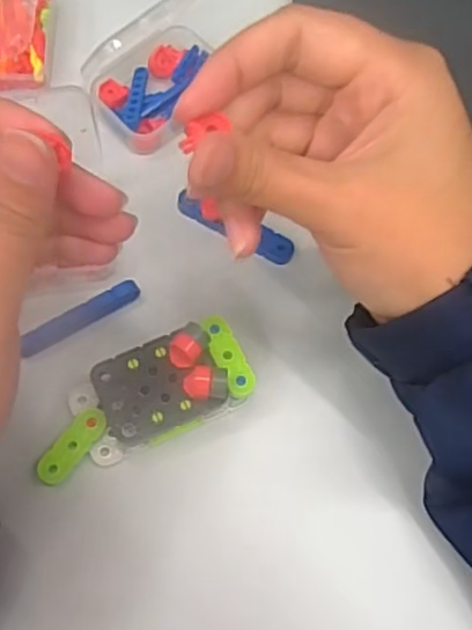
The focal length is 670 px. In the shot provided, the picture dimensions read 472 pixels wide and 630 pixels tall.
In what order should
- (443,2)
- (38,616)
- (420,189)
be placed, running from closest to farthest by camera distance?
1. (420,189)
2. (38,616)
3. (443,2)

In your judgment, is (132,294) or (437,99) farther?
(132,294)

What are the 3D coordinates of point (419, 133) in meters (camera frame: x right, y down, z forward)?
(0.054, -0.053, 0.213)

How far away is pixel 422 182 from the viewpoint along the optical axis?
0.693ft

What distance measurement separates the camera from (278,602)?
271 mm

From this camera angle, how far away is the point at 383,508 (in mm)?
289

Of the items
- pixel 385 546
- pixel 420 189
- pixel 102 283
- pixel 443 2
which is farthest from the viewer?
pixel 443 2

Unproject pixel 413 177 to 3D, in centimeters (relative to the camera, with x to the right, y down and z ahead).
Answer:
(5.2, -4.0, 21.1)

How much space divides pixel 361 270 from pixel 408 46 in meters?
0.066

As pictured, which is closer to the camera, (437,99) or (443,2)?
(437,99)

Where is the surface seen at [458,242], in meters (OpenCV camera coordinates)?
(0.067, -0.021, 0.214)

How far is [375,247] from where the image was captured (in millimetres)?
217

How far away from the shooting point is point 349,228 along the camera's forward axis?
0.216 meters

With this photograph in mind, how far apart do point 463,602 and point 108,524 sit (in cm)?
15.2

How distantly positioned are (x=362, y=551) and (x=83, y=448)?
0.127 meters

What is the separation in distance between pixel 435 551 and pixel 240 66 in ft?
0.679

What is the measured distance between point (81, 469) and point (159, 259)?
108 millimetres

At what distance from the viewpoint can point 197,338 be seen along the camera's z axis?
270 millimetres

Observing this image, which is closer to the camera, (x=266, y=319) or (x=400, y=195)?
(x=400, y=195)

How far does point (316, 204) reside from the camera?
21.5 centimetres

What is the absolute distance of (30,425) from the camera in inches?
11.15

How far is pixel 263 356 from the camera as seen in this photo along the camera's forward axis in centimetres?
30.9

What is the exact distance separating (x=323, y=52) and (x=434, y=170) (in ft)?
0.161
